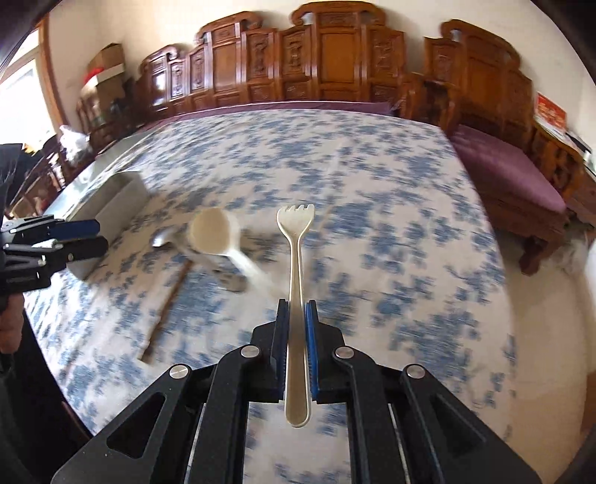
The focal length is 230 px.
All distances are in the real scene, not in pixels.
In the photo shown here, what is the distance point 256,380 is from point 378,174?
326 millimetres

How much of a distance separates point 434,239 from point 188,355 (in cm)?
27.9

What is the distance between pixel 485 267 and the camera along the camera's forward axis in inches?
7.70

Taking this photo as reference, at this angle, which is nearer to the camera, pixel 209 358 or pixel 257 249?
pixel 209 358

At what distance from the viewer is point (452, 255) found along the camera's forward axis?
0.694 feet

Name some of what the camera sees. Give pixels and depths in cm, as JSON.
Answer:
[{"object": "chopstick", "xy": [168, 302], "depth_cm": 20.7}, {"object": "cream plastic fork", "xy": [296, 238], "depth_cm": 15.9}]

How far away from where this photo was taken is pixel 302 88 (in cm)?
104.4

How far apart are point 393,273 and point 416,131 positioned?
0.434 m

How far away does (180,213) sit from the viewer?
30.1 cm

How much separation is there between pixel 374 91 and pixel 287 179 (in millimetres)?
1031

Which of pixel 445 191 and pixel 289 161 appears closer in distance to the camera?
pixel 445 191

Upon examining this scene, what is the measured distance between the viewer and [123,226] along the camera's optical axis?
297mm

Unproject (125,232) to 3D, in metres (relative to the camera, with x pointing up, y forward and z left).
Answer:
(0.030, 0.293, 0.274)

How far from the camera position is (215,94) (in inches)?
47.23

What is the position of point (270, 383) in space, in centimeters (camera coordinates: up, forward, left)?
(-4.5, 6.8, 0.9)

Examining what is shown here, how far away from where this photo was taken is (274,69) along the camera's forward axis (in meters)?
1.009

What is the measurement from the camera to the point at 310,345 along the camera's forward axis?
86mm

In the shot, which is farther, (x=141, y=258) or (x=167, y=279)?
(x=141, y=258)
